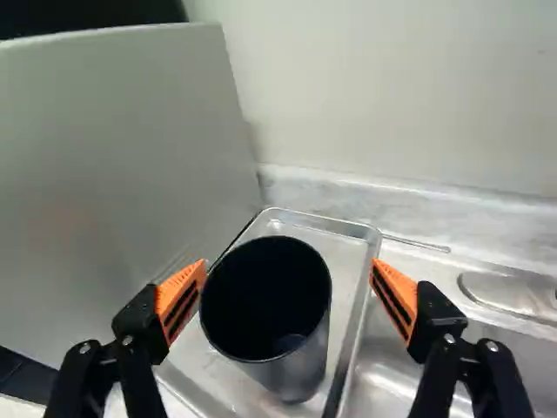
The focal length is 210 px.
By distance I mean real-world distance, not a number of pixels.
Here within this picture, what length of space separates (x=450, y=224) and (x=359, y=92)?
25.1 cm

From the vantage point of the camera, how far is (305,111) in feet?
1.158

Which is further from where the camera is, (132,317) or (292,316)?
(292,316)

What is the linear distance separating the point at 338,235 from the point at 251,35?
0.358 m

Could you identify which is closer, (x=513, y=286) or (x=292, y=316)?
(x=292, y=316)

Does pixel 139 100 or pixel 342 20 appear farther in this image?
pixel 342 20

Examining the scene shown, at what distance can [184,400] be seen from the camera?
8.65 inches

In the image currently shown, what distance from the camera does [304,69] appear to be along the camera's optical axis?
0.314m

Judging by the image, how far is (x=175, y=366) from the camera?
25.7 centimetres

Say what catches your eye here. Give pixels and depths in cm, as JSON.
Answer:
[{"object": "dark cup", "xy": [300, 374], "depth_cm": 14.3}, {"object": "metal tray", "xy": [344, 261], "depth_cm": 34.8}]

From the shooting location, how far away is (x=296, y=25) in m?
0.285

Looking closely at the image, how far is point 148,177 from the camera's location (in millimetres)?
214

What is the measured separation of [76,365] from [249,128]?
0.412 metres

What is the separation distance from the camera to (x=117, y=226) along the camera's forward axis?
0.198 meters

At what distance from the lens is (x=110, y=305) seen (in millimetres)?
206

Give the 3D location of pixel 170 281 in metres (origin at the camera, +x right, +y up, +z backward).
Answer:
(-0.080, -0.044, -0.143)

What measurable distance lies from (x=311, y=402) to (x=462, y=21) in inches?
17.37

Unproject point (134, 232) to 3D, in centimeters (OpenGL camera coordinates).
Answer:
(-15.7, -1.5, -21.3)
